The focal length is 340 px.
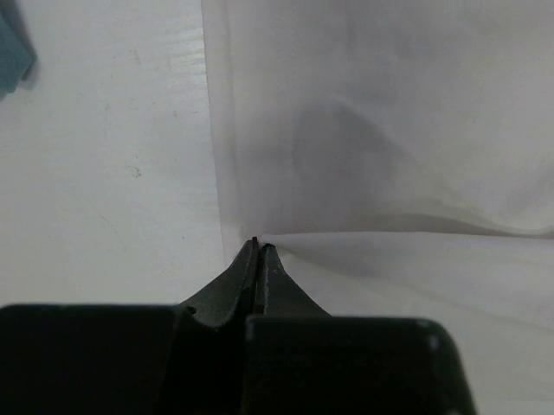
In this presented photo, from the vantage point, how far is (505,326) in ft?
0.60

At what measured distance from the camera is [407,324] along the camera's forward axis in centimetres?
3.3

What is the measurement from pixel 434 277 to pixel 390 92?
0.10 meters

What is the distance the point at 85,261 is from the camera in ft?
0.63

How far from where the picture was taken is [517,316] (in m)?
0.18

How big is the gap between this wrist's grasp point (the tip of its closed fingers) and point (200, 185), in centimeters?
4.5

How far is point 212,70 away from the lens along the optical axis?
5.56 inches

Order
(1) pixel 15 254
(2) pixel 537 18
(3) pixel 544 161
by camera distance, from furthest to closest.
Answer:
(1) pixel 15 254 > (3) pixel 544 161 > (2) pixel 537 18

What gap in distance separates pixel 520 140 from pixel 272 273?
0.12m

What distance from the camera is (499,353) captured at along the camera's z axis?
19.2 centimetres

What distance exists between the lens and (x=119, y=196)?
171 mm

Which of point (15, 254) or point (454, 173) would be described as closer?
point (454, 173)

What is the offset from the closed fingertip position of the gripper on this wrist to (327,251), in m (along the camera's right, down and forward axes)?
(0.032, 0.003, 0.023)

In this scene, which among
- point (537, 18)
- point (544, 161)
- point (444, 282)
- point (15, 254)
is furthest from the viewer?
point (15, 254)

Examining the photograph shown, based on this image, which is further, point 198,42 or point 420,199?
point 420,199

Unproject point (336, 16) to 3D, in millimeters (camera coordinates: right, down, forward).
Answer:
(23, -74, 129)

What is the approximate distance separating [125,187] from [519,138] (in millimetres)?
182

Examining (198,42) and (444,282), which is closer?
(198,42)

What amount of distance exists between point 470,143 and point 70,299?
23.4 centimetres

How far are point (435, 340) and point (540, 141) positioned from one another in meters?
0.15

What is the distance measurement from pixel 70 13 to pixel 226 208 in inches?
4.10

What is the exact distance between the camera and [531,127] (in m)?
0.14

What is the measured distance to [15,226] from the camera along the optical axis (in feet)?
0.61

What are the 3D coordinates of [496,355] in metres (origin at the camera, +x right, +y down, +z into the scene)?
(0.128, 0.085, 0.194)

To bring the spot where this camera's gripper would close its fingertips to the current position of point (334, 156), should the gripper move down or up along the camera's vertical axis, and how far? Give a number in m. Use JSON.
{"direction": "up", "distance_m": 0.042}

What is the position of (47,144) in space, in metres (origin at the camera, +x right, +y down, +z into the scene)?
(-0.111, -0.031, 0.162)

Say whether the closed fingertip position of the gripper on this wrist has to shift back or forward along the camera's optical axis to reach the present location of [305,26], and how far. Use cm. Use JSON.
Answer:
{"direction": "back", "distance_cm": 1.8}
